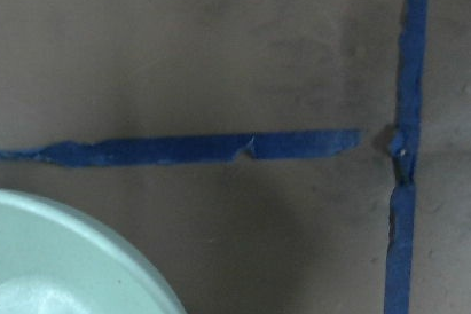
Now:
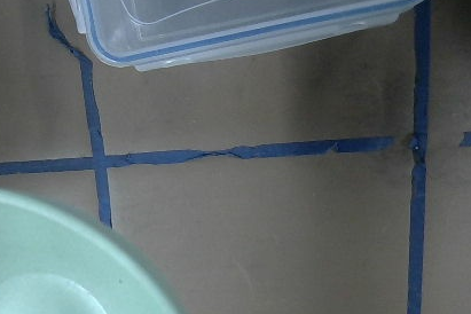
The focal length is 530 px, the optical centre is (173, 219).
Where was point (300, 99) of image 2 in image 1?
[183, 47]
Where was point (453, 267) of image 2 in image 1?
out of view
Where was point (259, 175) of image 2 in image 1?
[103, 202]
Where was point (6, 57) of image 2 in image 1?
out of view
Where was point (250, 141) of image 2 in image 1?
[83, 131]
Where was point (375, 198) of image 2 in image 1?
[324, 249]
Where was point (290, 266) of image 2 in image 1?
out of view
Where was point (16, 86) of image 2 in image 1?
out of view
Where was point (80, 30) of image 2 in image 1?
out of view
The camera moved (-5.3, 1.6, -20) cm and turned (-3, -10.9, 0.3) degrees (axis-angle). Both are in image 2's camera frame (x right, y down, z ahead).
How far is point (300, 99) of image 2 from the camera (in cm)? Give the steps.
Same point in image 1: (183, 47)
Lens distortion: small
Without the rotation = (183, 47) rotated by (3, 10.9, -0.3) degrees = (286, 11)
Disparity in y = 11 - 99 = -88 px
Pixels from centre = 11 - 219 = -208 px
Depth = (focal length * move down - pixels from centre * move ahead) / disparity = (530 * 1.6 - (-208) * (-20)) / (-88) = (848 - 4160) / (-88) = -3312 / (-88) = 37.6 cm
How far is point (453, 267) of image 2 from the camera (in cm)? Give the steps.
Same point in image 1: out of view, so can't triangulate
Depth ~ 39.3 cm
